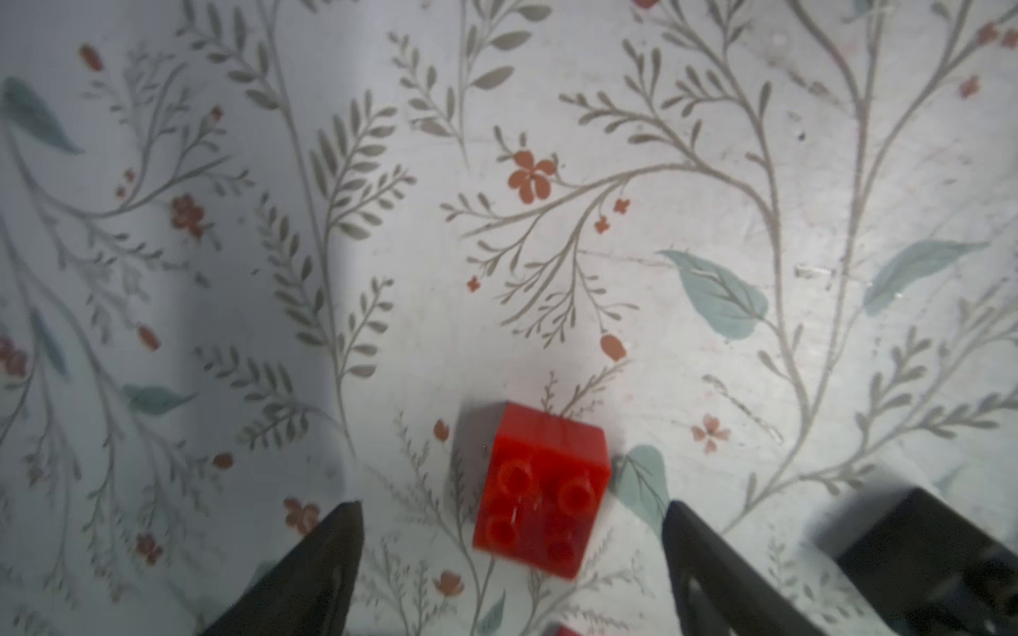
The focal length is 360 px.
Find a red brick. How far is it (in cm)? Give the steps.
Position in the image: (543, 490)
Edges: (486, 476), (599, 508)
Apparent size = sqrt((599 - 486)^2 + (508 - 476)^2) = 117 px
Real size: about 3.1 cm
Distance from the camera = focal length * real size / apparent size = 360 * 3.1 / 117 = 9.5 cm
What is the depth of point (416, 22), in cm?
9.5
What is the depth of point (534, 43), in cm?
9.1
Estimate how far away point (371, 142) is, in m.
0.103
